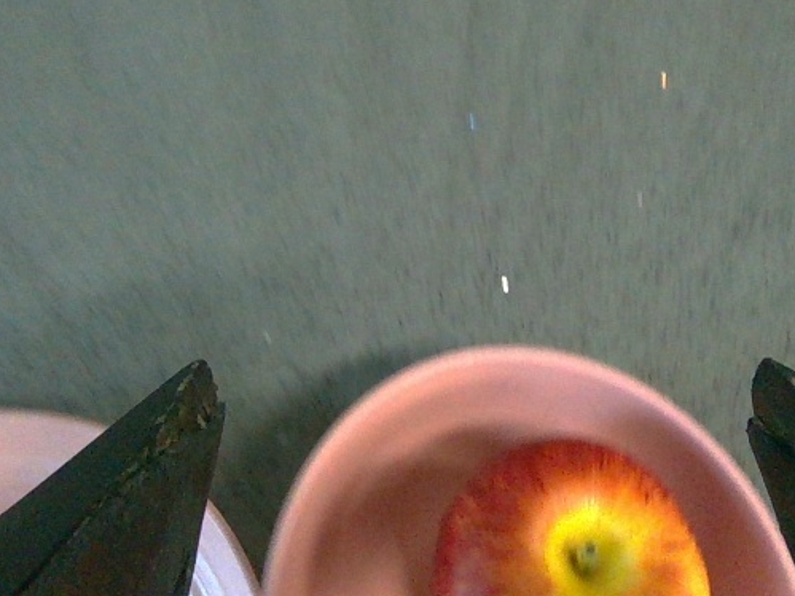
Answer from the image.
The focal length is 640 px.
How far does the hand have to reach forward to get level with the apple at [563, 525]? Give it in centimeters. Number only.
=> 2.1
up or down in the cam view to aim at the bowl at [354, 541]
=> down
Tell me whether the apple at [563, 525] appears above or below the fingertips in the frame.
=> below
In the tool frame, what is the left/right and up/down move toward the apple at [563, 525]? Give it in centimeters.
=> right: 2.7 / down: 6.9
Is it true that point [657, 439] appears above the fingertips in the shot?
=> no
